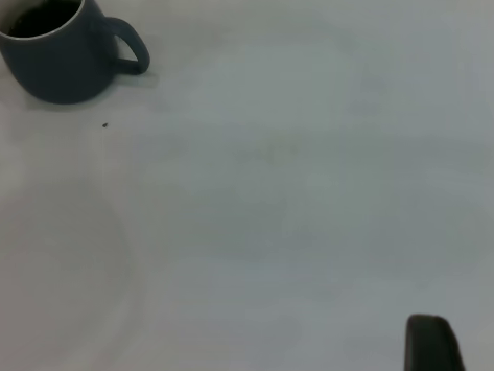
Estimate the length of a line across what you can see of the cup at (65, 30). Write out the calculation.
True size ≈ 9.1 cm
Edge pixels: (5, 61), (101, 13)
Size in the image = √((101 − 5)² + (61 − 13)²) = 107 px
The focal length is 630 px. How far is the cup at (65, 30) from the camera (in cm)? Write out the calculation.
Depth = focal length × true size / size in the image = 630 × 9.1 / 107 = 53.6 cm
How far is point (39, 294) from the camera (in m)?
0.488
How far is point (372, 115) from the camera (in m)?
0.572
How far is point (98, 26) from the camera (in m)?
0.545
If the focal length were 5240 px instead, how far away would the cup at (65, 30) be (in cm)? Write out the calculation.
Depth = focal length × true size / size in the image = 5240 × 9.1 / 107 = 445.6 cm
